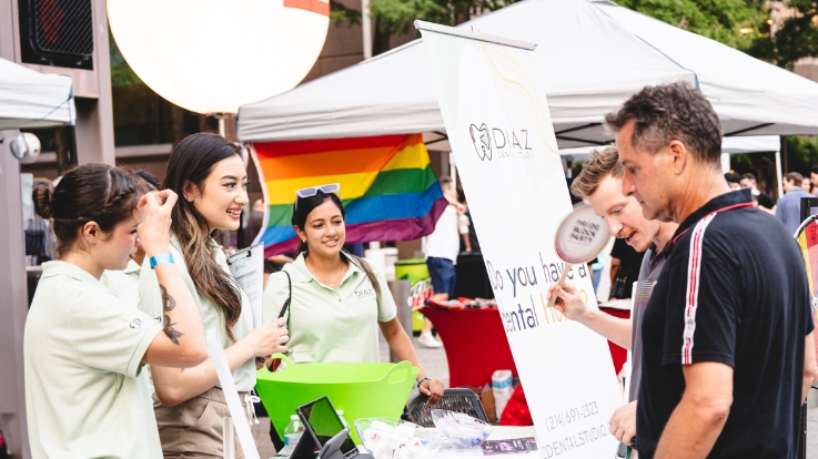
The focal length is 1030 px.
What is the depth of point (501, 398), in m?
6.215
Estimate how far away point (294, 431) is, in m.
3.617
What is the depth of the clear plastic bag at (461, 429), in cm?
373.2
